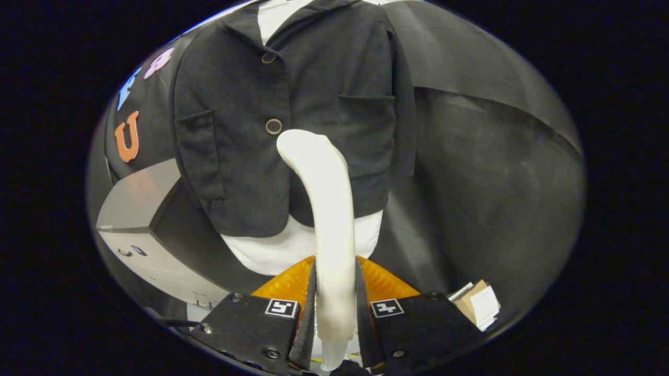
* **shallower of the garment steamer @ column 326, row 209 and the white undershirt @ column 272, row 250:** The garment steamer.
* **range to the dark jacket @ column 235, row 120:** 6.7 in.
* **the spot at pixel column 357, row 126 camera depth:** 8.7 in.
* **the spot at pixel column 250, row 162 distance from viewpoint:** 8.1 in.
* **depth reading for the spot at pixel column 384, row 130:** 9.2 in.
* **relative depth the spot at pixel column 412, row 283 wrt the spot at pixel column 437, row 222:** 9.6 in.
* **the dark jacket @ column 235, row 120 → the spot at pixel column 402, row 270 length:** 44.6 in.
